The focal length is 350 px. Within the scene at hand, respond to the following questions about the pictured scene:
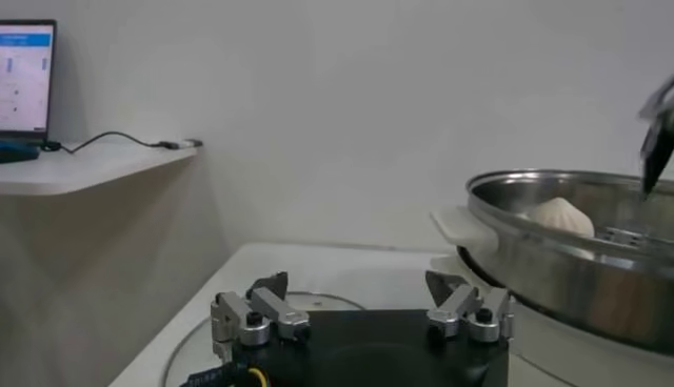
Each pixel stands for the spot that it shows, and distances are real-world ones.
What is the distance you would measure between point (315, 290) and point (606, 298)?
1.376 ft

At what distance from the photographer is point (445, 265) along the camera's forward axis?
37.0 cm

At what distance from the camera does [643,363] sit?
9.38 inches

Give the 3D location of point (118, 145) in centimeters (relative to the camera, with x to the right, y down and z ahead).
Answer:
(-44.5, -10.3, 68.9)

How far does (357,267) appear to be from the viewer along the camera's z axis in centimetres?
66.0

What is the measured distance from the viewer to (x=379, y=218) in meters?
0.723

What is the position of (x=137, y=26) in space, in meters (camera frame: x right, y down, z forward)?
(-0.403, -0.337, 0.680)

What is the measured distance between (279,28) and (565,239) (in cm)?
59.4

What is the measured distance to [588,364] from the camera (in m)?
0.261

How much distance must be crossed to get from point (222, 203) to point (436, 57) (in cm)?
52.5

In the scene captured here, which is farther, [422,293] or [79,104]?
[79,104]

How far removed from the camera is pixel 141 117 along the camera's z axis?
2.387 ft

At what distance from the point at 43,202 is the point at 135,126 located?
12.42 inches

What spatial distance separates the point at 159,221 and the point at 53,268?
13.29 inches

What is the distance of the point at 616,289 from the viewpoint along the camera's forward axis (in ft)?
0.773

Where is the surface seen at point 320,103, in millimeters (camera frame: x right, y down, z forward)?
(-38, -181, 673)

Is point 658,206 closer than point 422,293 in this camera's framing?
Yes

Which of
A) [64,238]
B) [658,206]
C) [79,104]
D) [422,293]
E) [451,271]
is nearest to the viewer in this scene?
[451,271]

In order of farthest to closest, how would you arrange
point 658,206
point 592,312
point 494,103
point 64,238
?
point 64,238 > point 494,103 > point 658,206 > point 592,312

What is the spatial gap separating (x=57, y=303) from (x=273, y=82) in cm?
80.8

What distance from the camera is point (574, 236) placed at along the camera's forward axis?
0.249m

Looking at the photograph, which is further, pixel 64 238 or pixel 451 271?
pixel 64 238

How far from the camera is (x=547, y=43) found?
59.5cm
